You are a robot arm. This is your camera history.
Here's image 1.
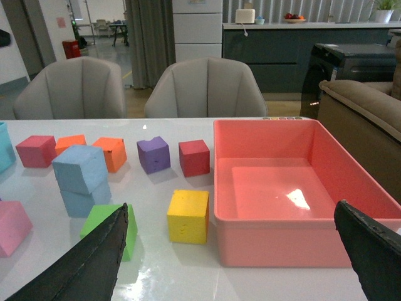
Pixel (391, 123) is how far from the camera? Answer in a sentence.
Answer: In this image, the depth of pixel (391, 123) is roughly 102 cm.
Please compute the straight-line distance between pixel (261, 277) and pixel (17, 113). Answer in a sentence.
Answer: A string stretched from pixel (261, 277) to pixel (17, 113) would measure 117 cm.
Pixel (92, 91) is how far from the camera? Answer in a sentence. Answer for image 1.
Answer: The camera is separated from pixel (92, 91) by 110 cm.
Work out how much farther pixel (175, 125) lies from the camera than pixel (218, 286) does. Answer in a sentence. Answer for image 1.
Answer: Pixel (175, 125) is farther from the camera than pixel (218, 286) by 49 cm.
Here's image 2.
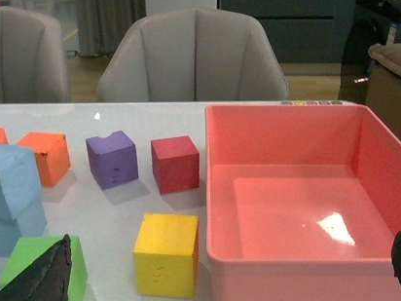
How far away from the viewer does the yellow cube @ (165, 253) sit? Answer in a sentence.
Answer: The yellow cube @ (165, 253) sits 37 cm from the camera.
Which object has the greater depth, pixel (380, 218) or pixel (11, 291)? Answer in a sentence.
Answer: Between pixel (380, 218) and pixel (11, 291), the more distant from the lens is pixel (380, 218).
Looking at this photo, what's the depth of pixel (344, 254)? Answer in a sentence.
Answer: Along the camera's viewing axis, pixel (344, 254) is 46 cm out.
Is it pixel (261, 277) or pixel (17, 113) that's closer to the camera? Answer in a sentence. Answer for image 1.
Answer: Weighing pixel (261, 277) against pixel (17, 113) for camera distance, the nearer is pixel (261, 277).
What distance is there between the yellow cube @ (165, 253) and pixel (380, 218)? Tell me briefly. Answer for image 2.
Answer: Straight-line distance, the yellow cube @ (165, 253) to pixel (380, 218): 31 cm.
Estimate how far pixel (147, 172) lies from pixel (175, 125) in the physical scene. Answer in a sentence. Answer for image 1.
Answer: Pixel (175, 125) and pixel (147, 172) are 29 cm apart.
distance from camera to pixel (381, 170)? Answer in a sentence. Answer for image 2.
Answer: Pixel (381, 170) appears at a camera distance of 53 cm.
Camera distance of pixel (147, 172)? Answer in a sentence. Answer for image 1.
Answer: The depth of pixel (147, 172) is 58 cm.
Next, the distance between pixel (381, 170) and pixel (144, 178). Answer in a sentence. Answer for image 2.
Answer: The distance from pixel (381, 170) to pixel (144, 178) is 34 cm.
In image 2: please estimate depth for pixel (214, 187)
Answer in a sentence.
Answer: Pixel (214, 187) lies at roughly 58 cm from the camera.
